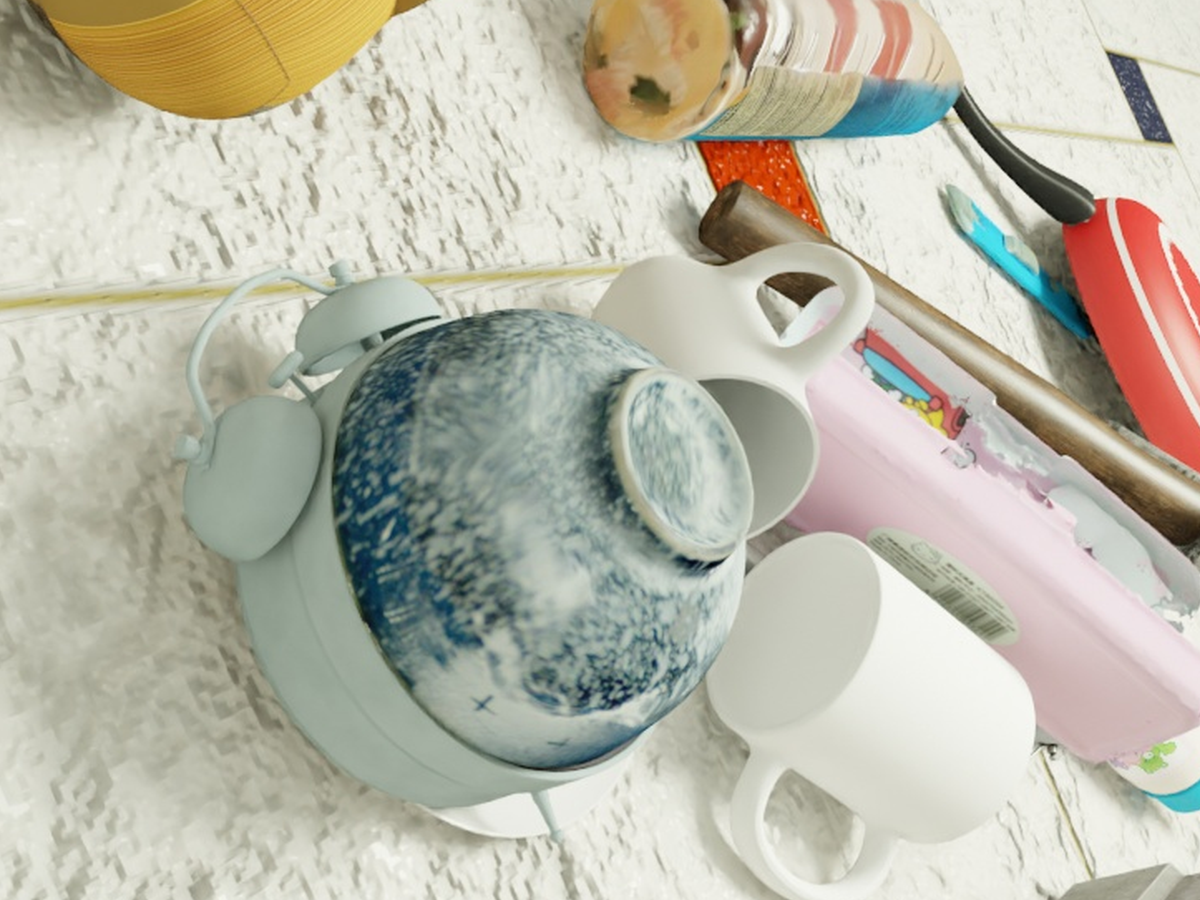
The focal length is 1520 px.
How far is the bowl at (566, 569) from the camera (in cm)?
36.6
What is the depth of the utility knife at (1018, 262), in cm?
88.2
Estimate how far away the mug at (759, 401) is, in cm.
50.1
